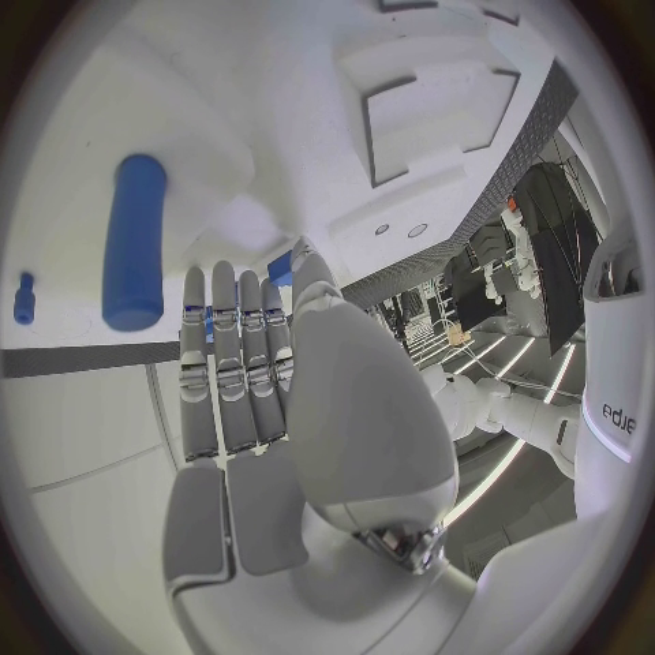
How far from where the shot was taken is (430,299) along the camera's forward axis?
11.536 feet

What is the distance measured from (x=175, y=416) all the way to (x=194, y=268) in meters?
1.22

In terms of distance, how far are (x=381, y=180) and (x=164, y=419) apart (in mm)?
1335

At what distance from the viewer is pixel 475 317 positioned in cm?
227.7

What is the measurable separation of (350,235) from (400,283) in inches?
14.17

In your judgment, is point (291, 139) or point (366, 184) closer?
point (291, 139)

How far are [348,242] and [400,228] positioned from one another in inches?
2.01

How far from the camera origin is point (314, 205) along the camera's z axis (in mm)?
102

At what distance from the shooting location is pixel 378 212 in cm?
11.7

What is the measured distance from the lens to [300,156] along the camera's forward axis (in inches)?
2.68

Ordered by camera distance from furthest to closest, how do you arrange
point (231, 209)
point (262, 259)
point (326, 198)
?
point (262, 259)
point (326, 198)
point (231, 209)

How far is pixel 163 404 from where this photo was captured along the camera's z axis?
846mm

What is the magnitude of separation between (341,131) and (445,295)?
426.7cm

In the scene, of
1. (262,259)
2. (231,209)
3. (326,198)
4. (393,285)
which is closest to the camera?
(231,209)

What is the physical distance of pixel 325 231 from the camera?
0.427ft

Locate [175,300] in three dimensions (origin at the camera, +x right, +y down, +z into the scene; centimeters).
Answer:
(-12.2, -1.8, 12.5)

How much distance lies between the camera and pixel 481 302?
2.18 metres

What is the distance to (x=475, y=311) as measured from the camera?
7.423 feet

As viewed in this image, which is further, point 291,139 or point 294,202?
point 294,202

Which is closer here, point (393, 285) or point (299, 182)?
point (299, 182)

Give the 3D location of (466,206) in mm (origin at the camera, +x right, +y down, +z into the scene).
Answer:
(155, -104, 144)

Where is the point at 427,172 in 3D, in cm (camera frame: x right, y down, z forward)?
(7.3, -8.5, 9.6)
